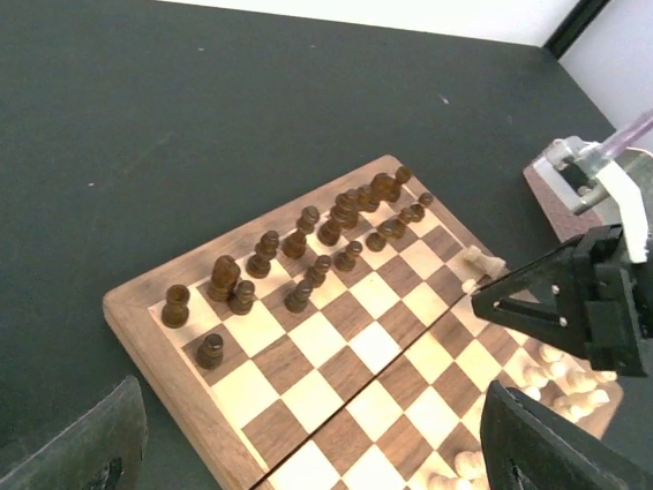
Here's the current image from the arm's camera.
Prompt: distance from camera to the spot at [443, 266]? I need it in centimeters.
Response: 38 cm

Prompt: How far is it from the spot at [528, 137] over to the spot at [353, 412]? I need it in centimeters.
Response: 47 cm

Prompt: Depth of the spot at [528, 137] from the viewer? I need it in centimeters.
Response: 59 cm

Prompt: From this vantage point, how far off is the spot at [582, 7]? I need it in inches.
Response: 30 in

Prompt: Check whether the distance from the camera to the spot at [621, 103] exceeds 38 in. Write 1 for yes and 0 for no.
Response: 0

